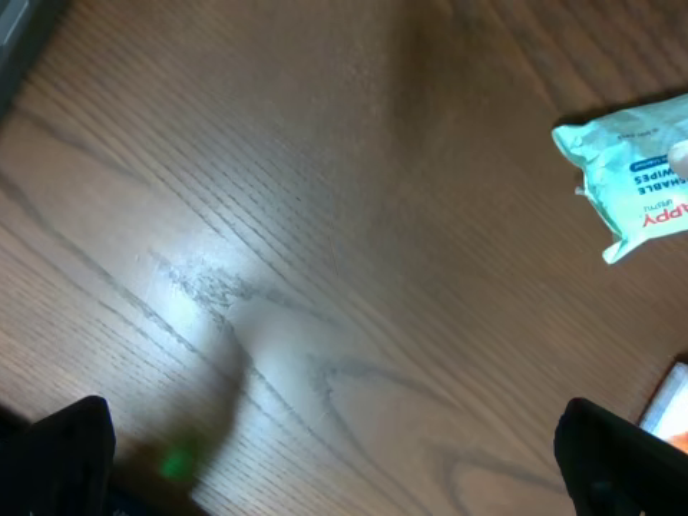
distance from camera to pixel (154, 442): 329 mm
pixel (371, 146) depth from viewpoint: 274 mm
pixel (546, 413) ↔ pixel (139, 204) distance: 303 mm
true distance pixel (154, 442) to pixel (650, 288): 351 mm
